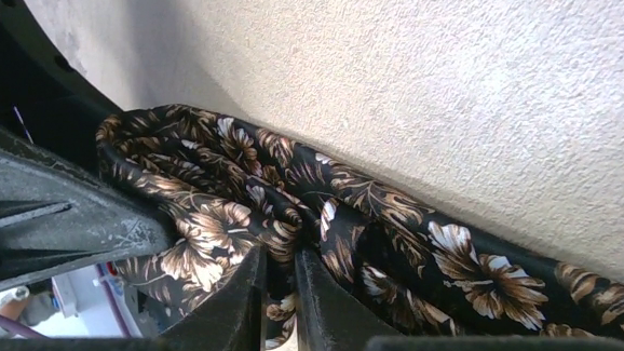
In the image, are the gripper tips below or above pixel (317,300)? above
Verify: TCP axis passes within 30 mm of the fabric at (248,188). yes
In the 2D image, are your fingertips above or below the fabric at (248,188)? below
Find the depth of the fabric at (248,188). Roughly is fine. 150 mm
